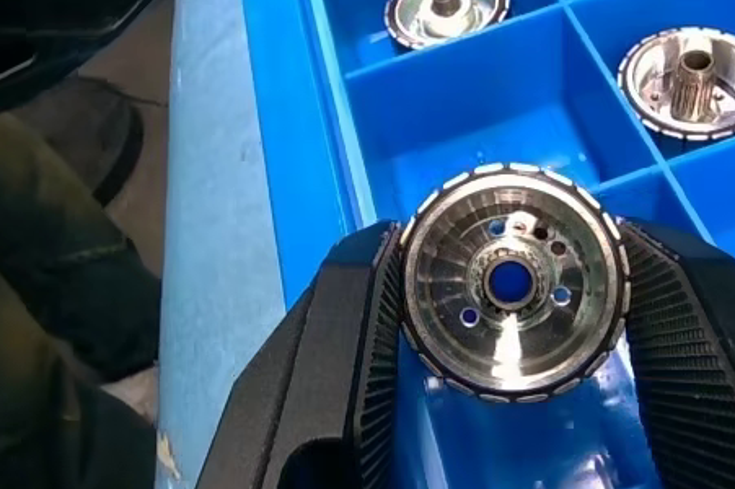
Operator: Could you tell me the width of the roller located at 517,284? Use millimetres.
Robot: 33
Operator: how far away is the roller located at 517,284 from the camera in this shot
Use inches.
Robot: 3.9
